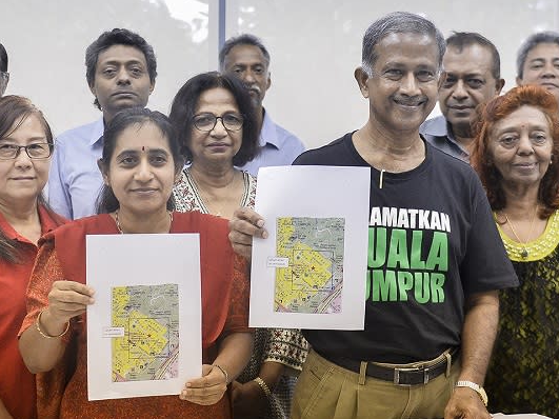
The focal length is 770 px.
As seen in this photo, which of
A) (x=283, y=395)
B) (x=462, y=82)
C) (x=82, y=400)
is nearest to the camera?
(x=82, y=400)

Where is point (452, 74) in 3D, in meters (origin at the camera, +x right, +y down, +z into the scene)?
(0.74, -0.58, 3.34)

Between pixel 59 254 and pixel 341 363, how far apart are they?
0.90 metres

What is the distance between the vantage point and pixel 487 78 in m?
3.37

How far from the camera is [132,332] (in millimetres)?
2167

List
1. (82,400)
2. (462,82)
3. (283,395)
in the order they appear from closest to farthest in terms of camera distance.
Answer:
(82,400) < (283,395) < (462,82)

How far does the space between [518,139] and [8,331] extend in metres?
1.75

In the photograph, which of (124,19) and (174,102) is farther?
(124,19)

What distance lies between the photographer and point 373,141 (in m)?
2.34

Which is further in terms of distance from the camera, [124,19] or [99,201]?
[124,19]

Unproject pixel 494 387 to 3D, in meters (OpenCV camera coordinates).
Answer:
(0.69, 0.58, 2.53)

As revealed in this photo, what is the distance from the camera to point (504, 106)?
2.61 meters

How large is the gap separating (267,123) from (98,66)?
0.77m

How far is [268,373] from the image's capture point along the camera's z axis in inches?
104

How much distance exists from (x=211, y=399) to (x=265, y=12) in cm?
227

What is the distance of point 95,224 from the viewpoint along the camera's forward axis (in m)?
2.37

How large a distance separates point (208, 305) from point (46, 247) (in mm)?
523

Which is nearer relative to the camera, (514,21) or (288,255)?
(288,255)

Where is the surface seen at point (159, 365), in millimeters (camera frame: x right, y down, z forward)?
(-339, 441, 2176)

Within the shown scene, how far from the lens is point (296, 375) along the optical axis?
270 centimetres

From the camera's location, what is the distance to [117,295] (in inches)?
84.8

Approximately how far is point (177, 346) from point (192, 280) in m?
0.19

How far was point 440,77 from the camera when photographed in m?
2.36
